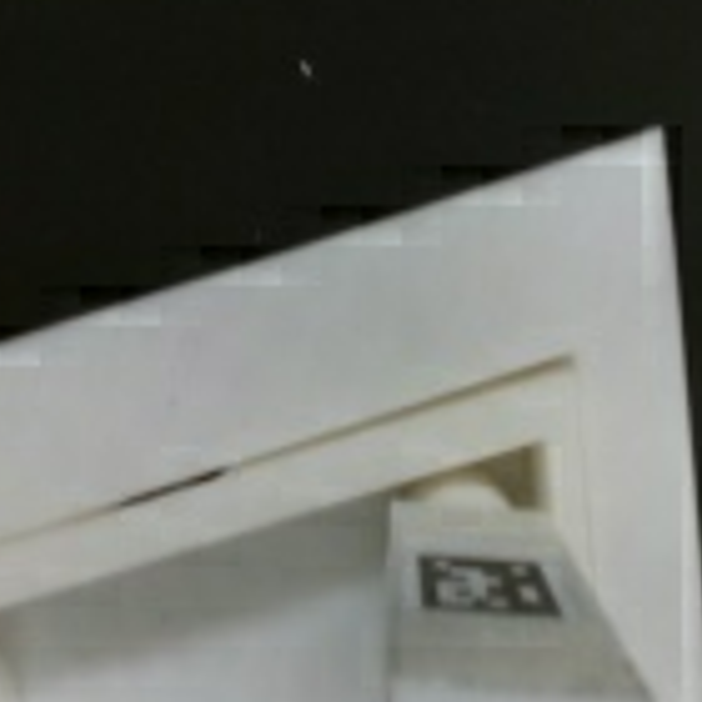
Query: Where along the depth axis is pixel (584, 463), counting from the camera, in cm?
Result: ~14 centimetres
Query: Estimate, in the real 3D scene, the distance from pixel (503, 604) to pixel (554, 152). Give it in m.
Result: ~0.08 metres
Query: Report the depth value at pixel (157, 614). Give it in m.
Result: ~0.18 metres
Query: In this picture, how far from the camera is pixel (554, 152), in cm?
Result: ~17 centimetres
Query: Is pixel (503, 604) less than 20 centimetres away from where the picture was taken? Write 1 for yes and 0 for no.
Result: 1
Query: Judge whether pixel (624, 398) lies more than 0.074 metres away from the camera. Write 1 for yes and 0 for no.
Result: 1
